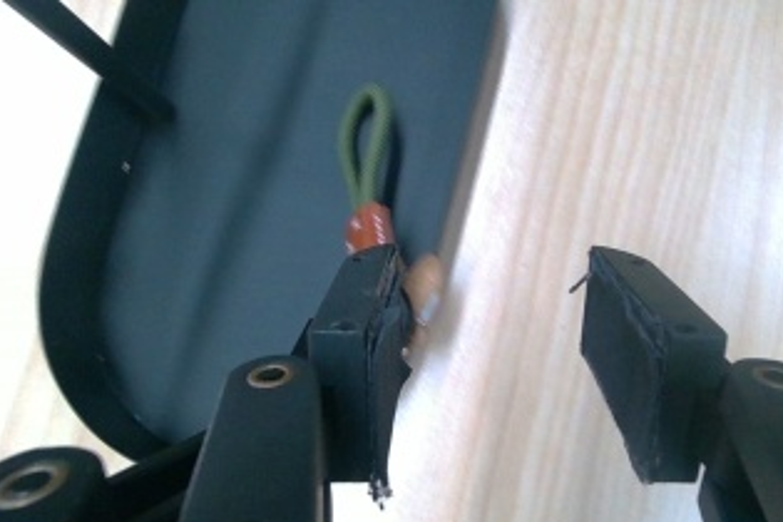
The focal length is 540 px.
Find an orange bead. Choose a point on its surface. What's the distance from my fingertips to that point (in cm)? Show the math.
Where the fingertips would meet: at (483, 275), depth ≈ 10.8 cm
Orange bead: at (371, 229), depth ≈ 21.1 cm
Ahead = object depth - fingertip depth = 21.1 - 10.8 = 10.3 cm
Right of the fingertips ≈ -3.9 cm
Down from the fingertips ≈ -2.2 cm
Total distance = sqrt(ahead^2 + right^2 + down^2) = sqrt(10.3^2 + (-3.9)^2 + (-2.2)^2) = 11.2 cm
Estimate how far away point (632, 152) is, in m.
0.25
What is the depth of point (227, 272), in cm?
24.5
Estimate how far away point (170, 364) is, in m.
0.24
